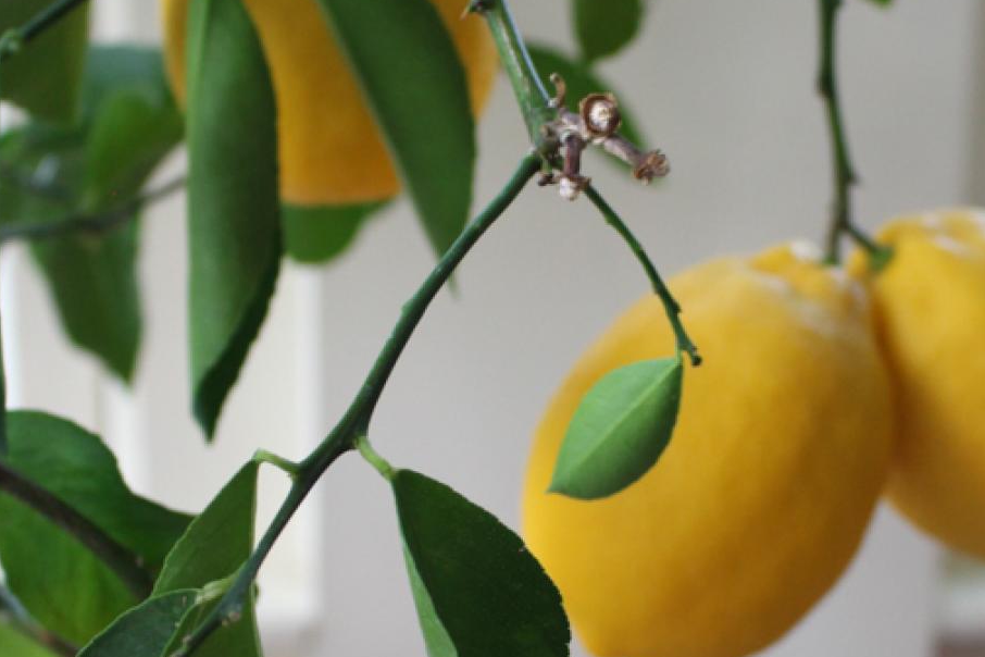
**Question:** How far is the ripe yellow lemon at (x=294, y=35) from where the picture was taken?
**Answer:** 59.4 cm

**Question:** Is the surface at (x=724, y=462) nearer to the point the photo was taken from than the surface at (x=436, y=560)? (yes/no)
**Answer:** no

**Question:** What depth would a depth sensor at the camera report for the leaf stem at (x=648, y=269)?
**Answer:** 38.8 cm

